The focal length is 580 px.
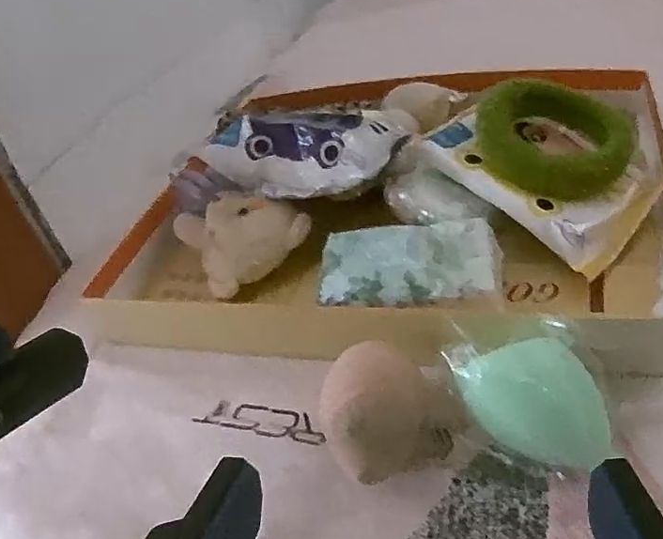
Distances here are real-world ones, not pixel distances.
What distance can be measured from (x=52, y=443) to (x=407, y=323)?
0.647 feet

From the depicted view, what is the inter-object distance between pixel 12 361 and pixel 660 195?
28.5 centimetres

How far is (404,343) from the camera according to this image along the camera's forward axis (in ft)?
0.763

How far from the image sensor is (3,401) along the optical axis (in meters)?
0.133

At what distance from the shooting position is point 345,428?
18.9cm

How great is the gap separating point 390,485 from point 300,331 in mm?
78

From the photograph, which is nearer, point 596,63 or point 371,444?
point 371,444

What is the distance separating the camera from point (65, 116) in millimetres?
414

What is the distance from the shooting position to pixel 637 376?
202 mm

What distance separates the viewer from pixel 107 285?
318 millimetres

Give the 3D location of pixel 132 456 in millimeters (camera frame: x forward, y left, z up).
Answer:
(249, 95, -84)

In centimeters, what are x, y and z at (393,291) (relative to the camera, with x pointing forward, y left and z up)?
(23.6, -2.5, -0.9)

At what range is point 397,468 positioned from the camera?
192 millimetres

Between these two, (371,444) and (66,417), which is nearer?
(371,444)

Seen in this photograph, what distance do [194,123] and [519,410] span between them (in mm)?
492

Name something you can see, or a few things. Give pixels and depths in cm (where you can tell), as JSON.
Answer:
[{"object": "white plush animal", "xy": [248, 236], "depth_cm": 29.6}, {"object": "flat pale teal patterned packet", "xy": [408, 264], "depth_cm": 24.0}, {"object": "green fuzzy ring", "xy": [558, 137]}, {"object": "white-and-yellow packet", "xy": [591, 226], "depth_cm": 24.3}]

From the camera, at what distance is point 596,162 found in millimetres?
244

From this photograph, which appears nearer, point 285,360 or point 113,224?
point 285,360
